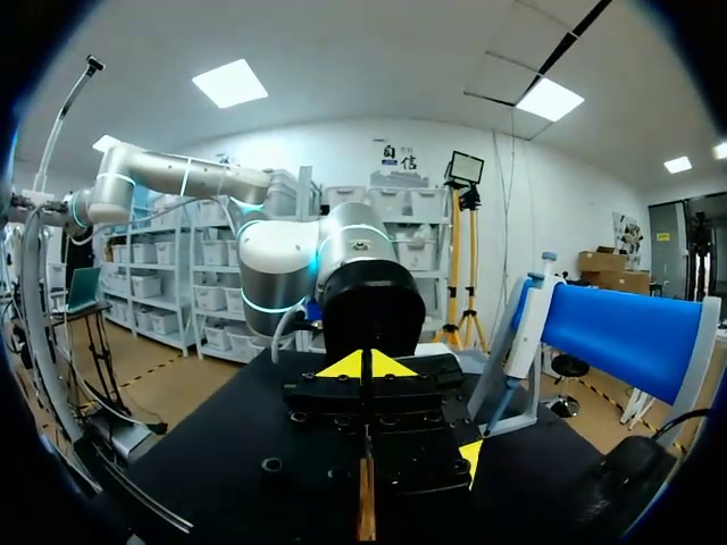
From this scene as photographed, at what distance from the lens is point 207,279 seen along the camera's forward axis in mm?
2335

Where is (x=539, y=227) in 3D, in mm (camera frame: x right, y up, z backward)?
(2024, 448, -2301)

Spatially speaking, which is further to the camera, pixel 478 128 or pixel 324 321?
pixel 478 128

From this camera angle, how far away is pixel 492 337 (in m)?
2.318

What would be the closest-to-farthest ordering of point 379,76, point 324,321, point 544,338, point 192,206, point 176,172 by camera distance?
point 324,321 → point 544,338 → point 176,172 → point 379,76 → point 192,206

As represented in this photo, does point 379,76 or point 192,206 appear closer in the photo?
point 379,76

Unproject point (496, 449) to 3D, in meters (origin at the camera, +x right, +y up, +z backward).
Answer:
(0.201, -0.288, -0.251)

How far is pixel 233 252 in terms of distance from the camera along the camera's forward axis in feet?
6.227

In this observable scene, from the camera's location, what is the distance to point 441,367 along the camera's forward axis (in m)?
0.160

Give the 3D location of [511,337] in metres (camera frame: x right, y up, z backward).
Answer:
(0.198, -0.100, -0.279)

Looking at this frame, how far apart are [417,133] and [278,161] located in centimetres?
156.4

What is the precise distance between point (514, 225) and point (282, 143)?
277.5 cm

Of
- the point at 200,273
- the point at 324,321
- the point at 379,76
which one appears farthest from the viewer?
the point at 200,273

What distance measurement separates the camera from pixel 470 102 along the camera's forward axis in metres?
1.846

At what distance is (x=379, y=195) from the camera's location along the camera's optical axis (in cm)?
183.0

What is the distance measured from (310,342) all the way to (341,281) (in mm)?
1908

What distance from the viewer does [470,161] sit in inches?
60.33

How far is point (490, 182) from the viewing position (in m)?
2.308

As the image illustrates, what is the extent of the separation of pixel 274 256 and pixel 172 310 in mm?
3123

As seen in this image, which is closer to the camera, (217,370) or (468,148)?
(217,370)

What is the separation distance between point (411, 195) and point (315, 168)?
114.5 cm

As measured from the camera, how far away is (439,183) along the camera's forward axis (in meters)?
2.318

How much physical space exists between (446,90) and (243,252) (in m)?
2.352
